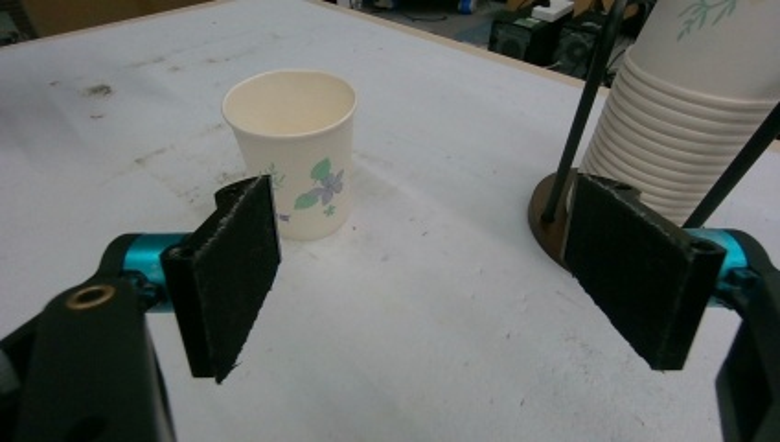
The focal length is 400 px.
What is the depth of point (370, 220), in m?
0.259
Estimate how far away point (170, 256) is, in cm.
6.9
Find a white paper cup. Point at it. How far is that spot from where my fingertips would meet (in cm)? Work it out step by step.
Where the fingertips would meet: pixel (421, 243), depth: about 11.2 cm
White paper cup: pixel (287, 107), depth: about 24.2 cm
Forward = object depth - fingertip depth = 24.2 - 11.2 = 13.0 cm
Right of the fingertips: about -7.0 cm
Down from the fingertips: about -7.5 cm
Distance = sqrt(forward^2 + right^2 + down^2) = sqrt(13.0^2 + (-7.0)^2 + (-7.5)^2) = 16.6 cm
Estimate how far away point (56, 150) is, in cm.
30.9
